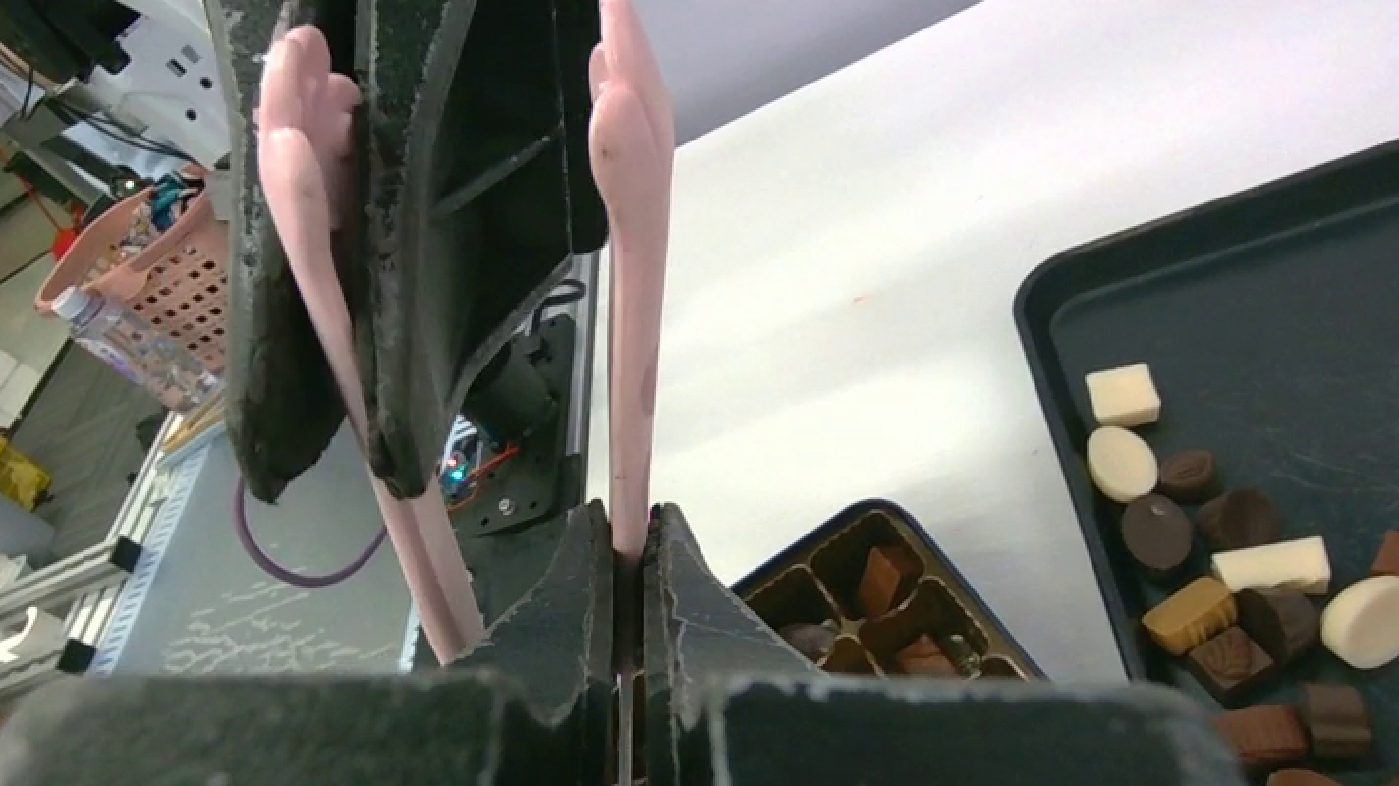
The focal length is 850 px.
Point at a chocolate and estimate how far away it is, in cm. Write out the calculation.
Position in the image: (1238, 519)
Edge pixels: (1197, 524), (1280, 512)
Size in pixels = √((1280 - 1197)² + (524 - 512)²) = 84 px
Physical size ≈ 3.2 cm
Depth = focal length × physical size / size in pixels = 850 × 3.2 / 84 = 32.4 cm
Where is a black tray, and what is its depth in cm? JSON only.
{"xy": [1291, 297], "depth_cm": 40.2}
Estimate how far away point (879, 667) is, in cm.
35.4
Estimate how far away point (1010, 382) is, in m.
0.45
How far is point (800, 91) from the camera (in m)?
0.73
